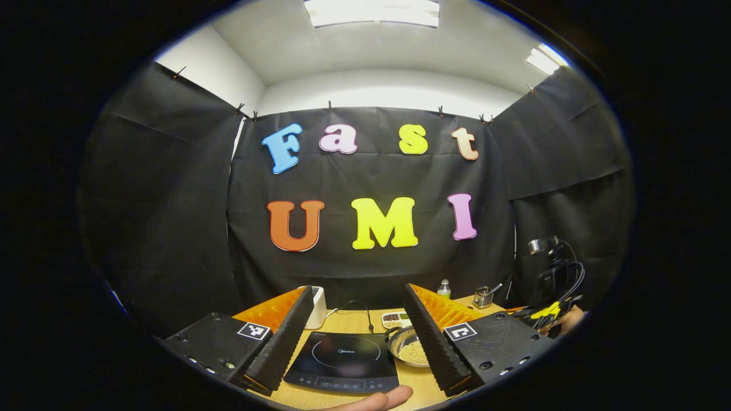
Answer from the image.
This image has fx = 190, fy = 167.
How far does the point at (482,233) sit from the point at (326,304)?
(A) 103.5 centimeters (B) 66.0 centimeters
A
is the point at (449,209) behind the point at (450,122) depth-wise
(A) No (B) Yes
A
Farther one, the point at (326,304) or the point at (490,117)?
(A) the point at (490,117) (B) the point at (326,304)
A
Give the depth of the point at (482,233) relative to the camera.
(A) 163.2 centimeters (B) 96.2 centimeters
B
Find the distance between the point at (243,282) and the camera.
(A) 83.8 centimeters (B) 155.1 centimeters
A
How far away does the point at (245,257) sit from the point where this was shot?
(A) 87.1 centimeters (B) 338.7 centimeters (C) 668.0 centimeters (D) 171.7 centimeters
A
